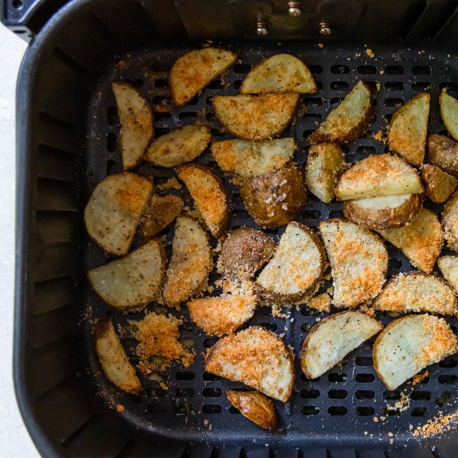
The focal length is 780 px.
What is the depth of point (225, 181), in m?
0.424
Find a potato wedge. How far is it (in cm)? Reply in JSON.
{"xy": [187, 262], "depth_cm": 41.5}
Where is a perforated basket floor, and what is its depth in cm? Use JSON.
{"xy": [355, 375], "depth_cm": 42.3}
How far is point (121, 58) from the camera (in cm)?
42.4
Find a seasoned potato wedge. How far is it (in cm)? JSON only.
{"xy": [353, 261], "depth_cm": 41.4}
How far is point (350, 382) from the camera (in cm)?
42.2
